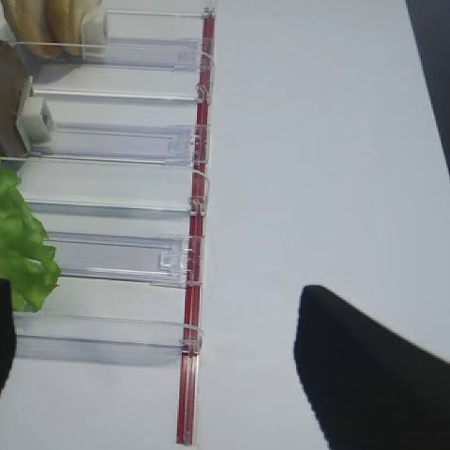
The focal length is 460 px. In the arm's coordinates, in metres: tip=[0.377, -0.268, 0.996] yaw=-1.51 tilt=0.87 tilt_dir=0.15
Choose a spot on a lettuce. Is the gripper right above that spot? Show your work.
Lettuce: pixel (6, 248)
Where the gripper would land: (187, 392)
Gap right in the image ≈ -0.106 m
Gap up in the image ≈ 0.075 m
Image right, in the arm's axes = (cos(yaw), sin(yaw)) = (cos(-1.51), sin(-1.51)) = (0.061, -0.998)
Image up, in the arm's axes = (-sin(yaw), cos(yaw)) = (0.998, 0.061)
Move = gap right × image right + gap up × image up = -0.106 × (0.061, -0.998) + 0.075 × (0.998, 0.061) = (0.068, 0.110) m
Target = tip + move = (0.377, -0.268) + (0.068, 0.110) = (0.445, -0.158) m
Length of the move = √(0.068² + 0.110²) = 0.129 m
Lined up (within 0.02 m)? 0.129 ≥ 0.02, so no
